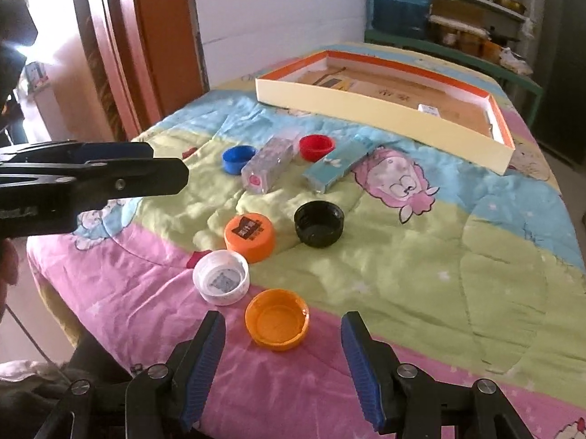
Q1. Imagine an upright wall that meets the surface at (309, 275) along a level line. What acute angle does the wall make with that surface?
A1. 90°

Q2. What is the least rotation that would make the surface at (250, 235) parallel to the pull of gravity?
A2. 88°

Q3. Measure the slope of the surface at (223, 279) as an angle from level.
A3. 21°

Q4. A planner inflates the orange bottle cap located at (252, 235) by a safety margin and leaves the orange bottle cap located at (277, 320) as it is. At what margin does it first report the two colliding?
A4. 2.6cm

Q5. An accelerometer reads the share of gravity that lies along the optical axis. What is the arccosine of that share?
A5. 44°

